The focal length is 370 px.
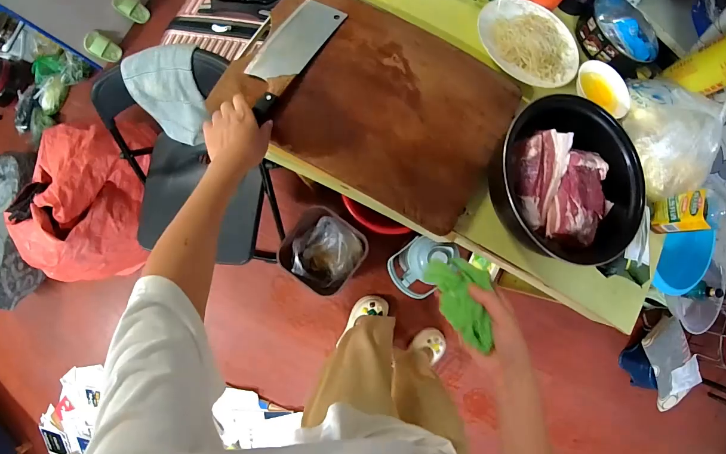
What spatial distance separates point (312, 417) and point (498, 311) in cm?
36.2

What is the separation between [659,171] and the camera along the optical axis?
481 millimetres

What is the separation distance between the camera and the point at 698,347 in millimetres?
1039

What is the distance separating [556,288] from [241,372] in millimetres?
1194

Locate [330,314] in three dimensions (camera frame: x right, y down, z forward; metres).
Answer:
(-0.120, 0.320, 1.324)

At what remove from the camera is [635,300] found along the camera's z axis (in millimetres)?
556

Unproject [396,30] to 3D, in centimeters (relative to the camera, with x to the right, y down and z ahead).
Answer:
(5.4, -33.7, 56.0)

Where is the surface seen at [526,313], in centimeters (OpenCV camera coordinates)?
(67.7, 34.0, 138.3)

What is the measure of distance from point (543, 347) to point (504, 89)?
1227 millimetres

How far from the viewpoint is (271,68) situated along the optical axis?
545mm

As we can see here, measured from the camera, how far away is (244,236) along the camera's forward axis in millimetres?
933

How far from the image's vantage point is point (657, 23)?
51.0 cm

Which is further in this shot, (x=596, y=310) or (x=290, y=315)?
(x=290, y=315)

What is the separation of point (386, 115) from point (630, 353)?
150.7 cm

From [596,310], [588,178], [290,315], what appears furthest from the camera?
[290,315]

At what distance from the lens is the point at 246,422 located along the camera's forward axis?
1.27m

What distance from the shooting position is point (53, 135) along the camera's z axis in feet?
3.33

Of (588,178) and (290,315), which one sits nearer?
(588,178)

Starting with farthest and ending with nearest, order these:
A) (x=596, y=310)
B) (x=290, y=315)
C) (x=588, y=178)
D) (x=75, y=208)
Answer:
(x=290, y=315) → (x=75, y=208) → (x=596, y=310) → (x=588, y=178)

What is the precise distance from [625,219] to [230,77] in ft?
2.17

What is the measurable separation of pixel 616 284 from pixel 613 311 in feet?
0.17

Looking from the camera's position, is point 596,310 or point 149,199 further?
point 149,199

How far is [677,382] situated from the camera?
1.03 meters
